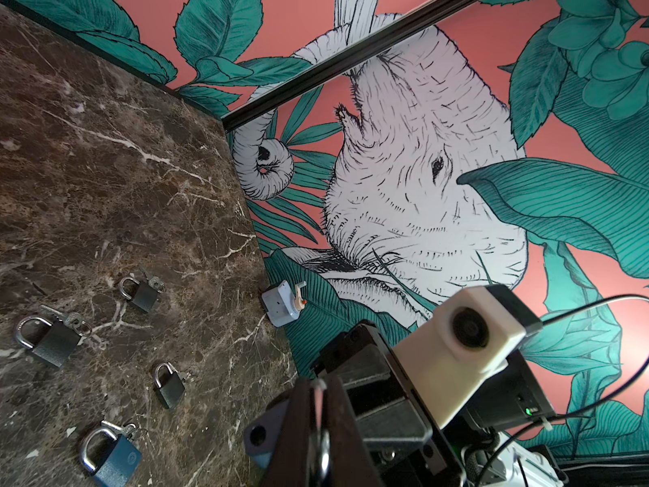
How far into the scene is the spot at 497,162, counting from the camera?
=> 24.5 inches
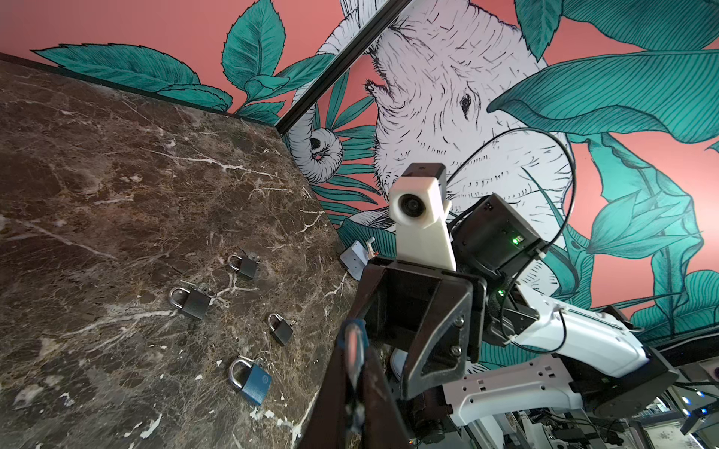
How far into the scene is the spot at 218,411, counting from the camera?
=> 12.2 inches
